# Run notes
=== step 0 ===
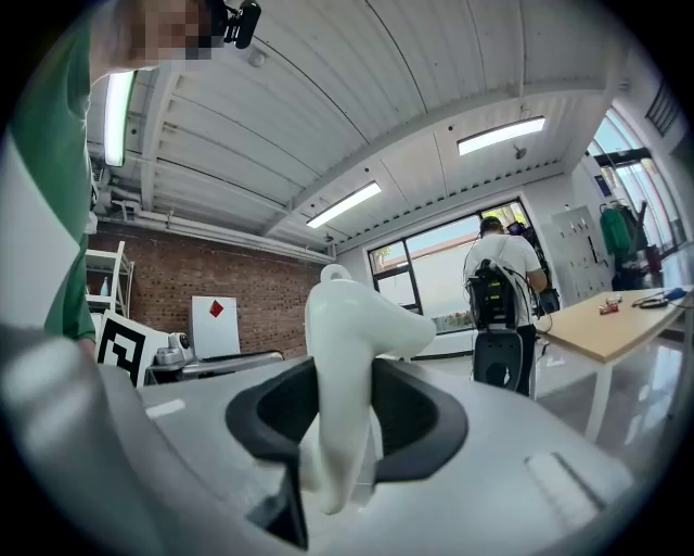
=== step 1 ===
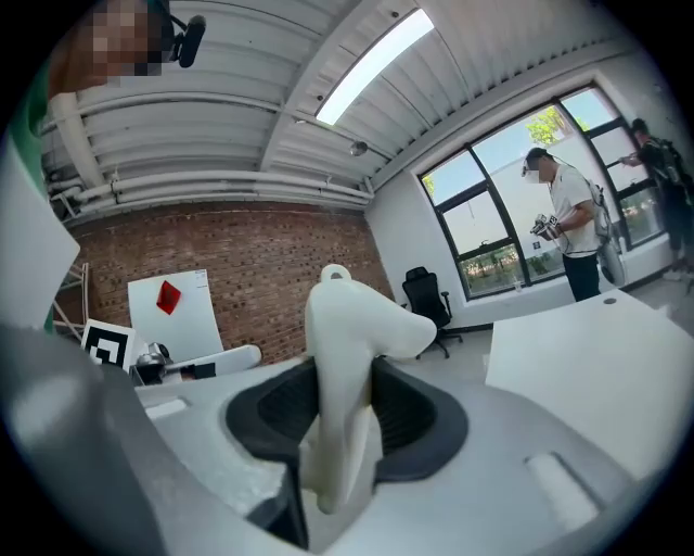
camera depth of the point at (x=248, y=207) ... 5 ft
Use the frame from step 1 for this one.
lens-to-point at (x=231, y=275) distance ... 5 ft
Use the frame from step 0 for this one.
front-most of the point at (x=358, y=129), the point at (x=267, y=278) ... the point at (x=358, y=129)
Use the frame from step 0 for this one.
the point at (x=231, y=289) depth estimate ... 7 ft
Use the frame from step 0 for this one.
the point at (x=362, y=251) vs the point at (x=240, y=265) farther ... the point at (x=362, y=251)
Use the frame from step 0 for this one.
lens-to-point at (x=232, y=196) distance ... 6 ft
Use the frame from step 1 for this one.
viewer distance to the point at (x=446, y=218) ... 7 ft
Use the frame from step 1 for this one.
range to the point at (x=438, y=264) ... 7 ft
